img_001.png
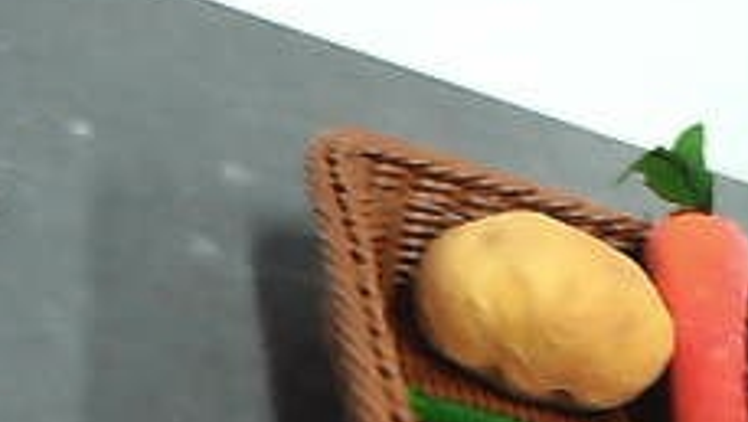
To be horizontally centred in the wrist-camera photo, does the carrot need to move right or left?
left
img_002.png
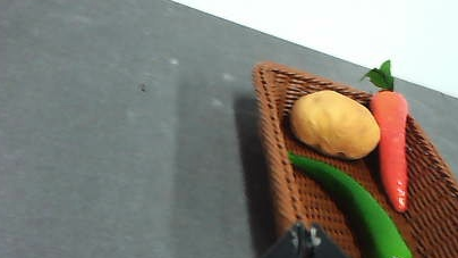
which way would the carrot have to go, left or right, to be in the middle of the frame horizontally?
left
